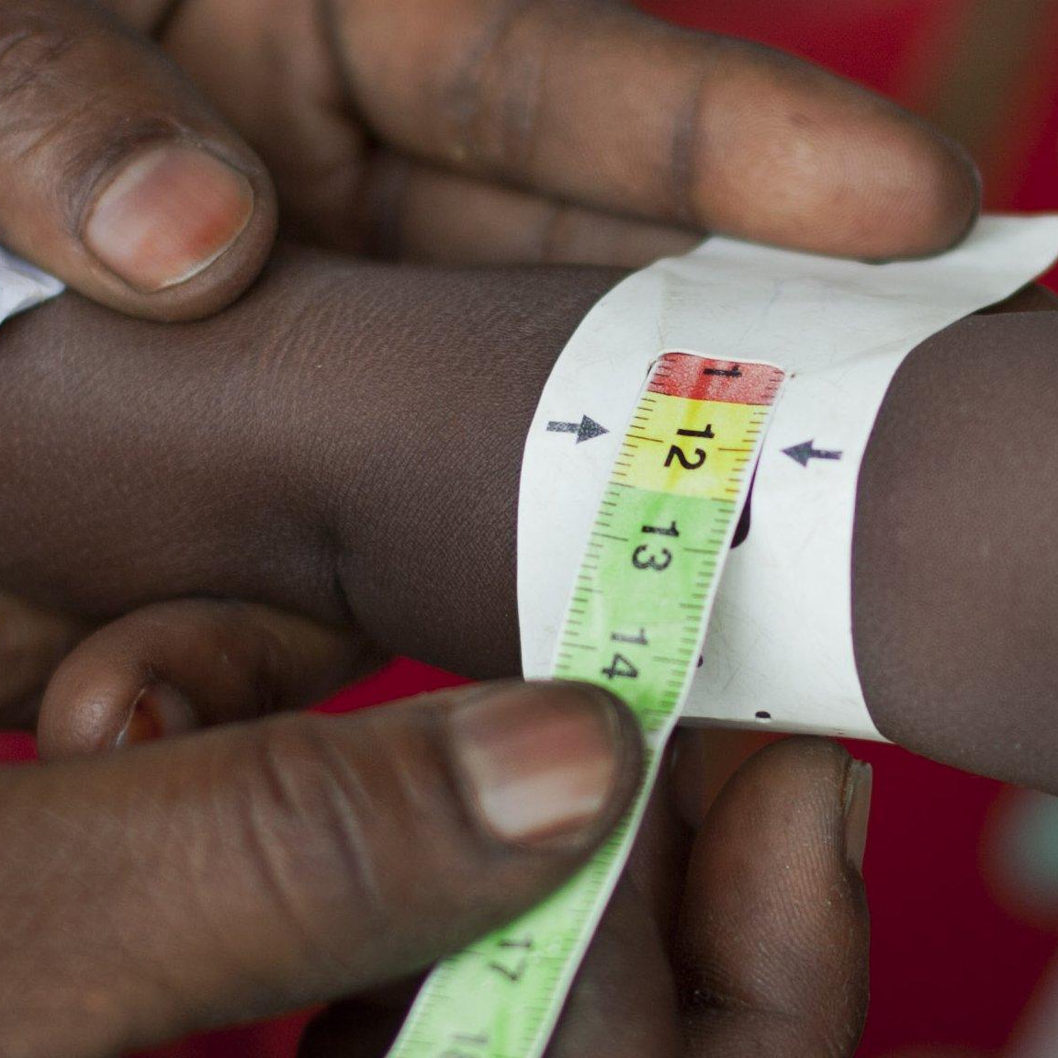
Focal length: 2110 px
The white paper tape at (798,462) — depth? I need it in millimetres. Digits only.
201
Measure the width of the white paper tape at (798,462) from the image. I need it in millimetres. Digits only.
32
